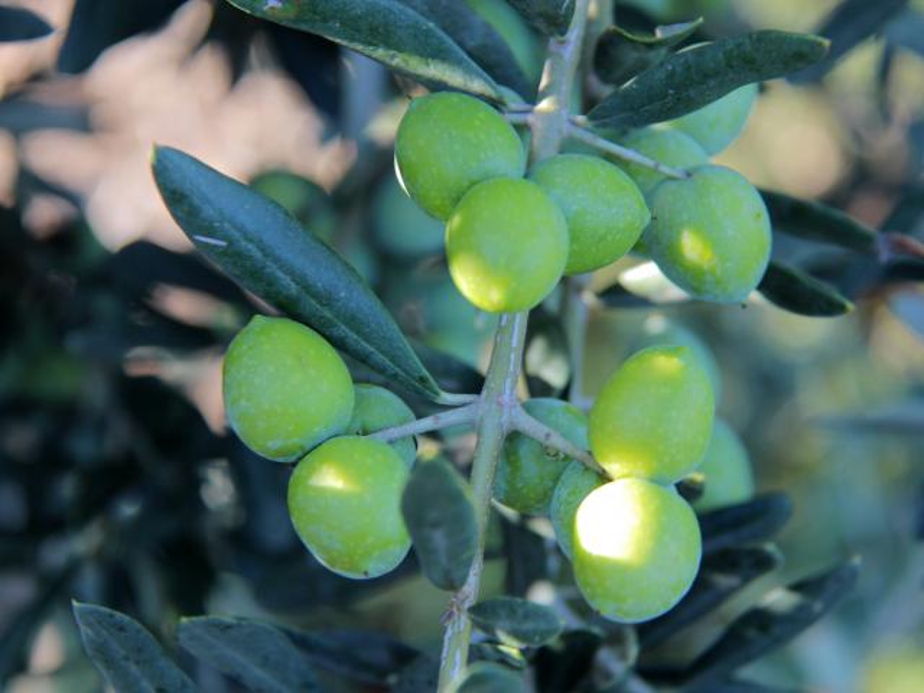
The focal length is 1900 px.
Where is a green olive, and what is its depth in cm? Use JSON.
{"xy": [635, 549], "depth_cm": 26.4}
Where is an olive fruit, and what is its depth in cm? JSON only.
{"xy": [285, 387], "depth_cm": 27.2}
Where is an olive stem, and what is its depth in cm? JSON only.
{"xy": [621, 150], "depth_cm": 29.8}
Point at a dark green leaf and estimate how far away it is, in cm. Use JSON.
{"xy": [286, 266], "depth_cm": 28.9}
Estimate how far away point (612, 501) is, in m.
0.268
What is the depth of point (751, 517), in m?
0.356
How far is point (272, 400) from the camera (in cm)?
27.2
